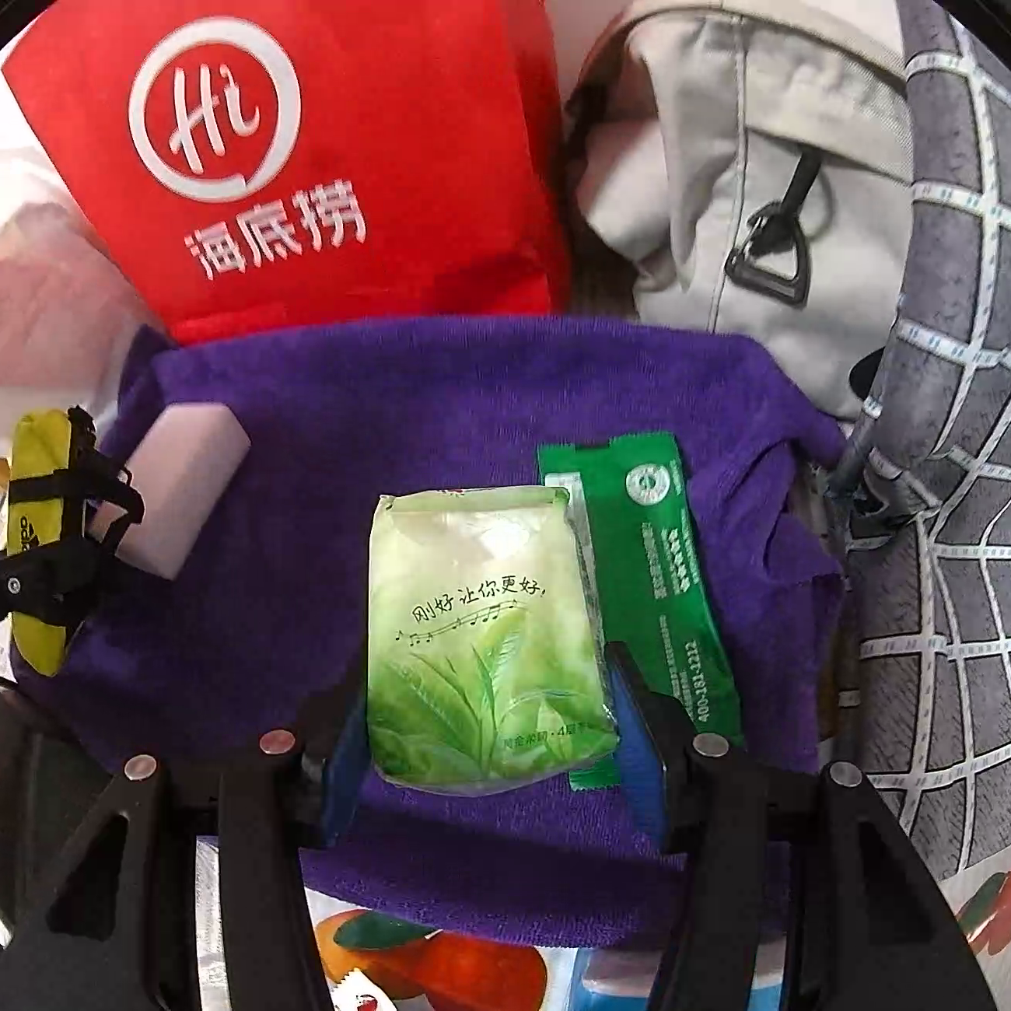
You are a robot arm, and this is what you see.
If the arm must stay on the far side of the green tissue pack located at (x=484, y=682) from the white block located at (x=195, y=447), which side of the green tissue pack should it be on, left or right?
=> right
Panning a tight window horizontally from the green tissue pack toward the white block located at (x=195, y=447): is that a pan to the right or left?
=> left
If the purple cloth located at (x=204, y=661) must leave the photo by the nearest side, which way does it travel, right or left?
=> left
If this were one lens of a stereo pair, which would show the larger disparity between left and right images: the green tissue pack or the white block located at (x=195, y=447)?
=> the green tissue pack
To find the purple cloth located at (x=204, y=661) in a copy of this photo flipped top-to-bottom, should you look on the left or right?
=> left
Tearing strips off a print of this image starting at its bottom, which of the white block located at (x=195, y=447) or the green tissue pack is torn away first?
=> the green tissue pack
